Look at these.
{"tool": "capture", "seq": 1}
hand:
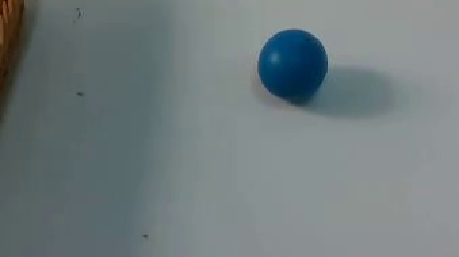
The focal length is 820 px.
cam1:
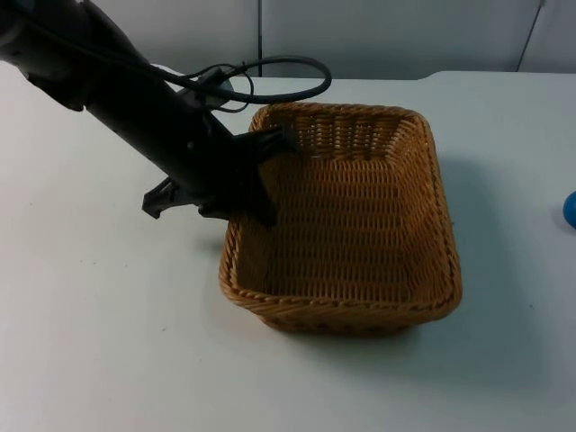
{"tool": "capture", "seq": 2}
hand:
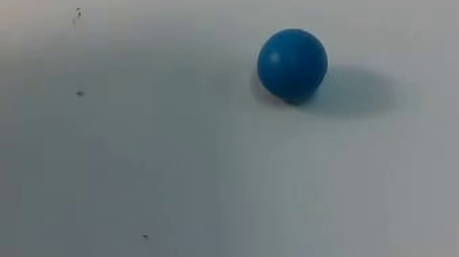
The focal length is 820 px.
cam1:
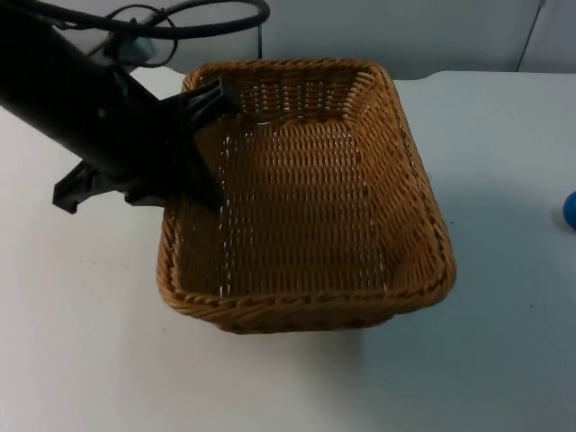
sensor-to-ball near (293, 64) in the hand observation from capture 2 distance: 20 inches
